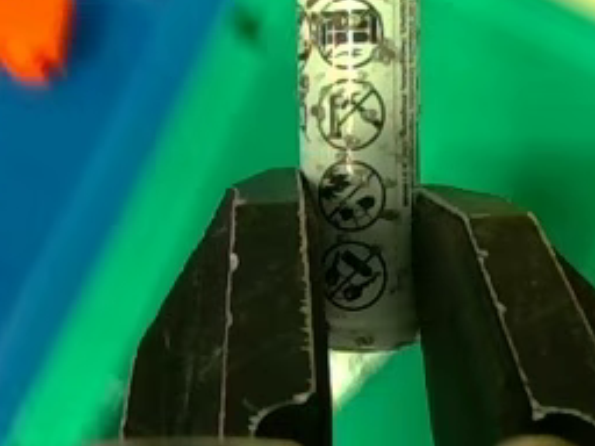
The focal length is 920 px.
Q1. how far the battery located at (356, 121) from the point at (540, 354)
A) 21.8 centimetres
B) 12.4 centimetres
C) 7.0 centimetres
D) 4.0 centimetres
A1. D

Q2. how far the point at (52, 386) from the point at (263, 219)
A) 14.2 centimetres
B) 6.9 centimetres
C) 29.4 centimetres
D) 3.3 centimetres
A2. B

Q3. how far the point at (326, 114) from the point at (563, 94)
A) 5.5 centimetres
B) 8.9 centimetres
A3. B

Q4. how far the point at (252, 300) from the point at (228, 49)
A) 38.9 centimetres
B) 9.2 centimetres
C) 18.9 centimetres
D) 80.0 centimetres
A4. B

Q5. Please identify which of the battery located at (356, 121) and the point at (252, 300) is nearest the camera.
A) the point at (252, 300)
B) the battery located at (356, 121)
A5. A

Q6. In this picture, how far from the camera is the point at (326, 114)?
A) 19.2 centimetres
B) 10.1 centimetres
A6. B

